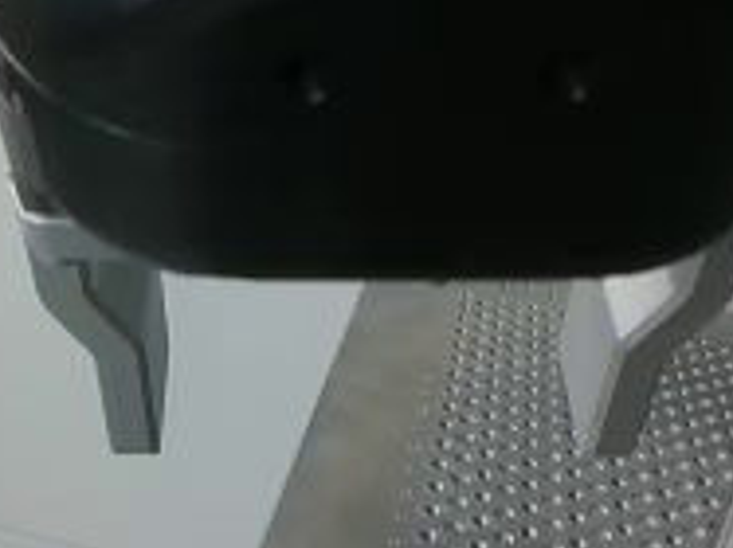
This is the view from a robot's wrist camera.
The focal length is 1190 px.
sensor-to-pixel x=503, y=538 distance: 482 mm
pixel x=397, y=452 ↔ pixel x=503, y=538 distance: 69 mm
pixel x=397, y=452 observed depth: 530 mm
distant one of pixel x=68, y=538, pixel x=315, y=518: pixel x=68, y=538
